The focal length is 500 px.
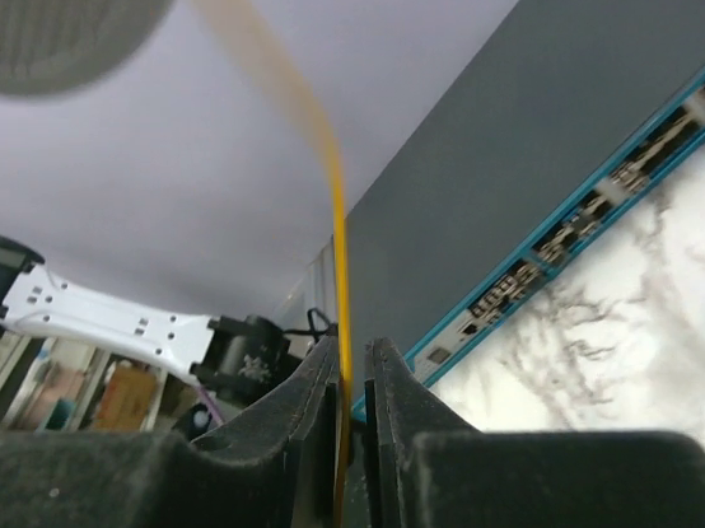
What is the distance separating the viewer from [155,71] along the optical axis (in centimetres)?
62.6

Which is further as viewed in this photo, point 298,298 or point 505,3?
point 298,298

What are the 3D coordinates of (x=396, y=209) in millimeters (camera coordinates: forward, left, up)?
(539, -47, 58)

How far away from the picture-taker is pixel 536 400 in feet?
1.068

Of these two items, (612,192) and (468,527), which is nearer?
(468,527)

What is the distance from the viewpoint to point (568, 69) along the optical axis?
0.389 meters

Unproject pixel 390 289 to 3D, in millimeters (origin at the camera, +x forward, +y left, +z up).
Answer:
(472, -36, -24)

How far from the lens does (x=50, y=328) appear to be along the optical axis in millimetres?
484

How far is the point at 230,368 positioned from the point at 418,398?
1.367ft

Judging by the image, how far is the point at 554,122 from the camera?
0.374 meters

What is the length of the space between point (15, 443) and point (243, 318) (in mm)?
849

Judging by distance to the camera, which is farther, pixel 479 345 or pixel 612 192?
pixel 479 345

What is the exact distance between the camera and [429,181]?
504 millimetres

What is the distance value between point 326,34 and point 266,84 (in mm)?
96

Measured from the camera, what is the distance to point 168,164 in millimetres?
696

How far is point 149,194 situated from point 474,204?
49.2cm

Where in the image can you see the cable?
(340, 244)

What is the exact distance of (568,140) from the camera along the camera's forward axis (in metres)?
0.351
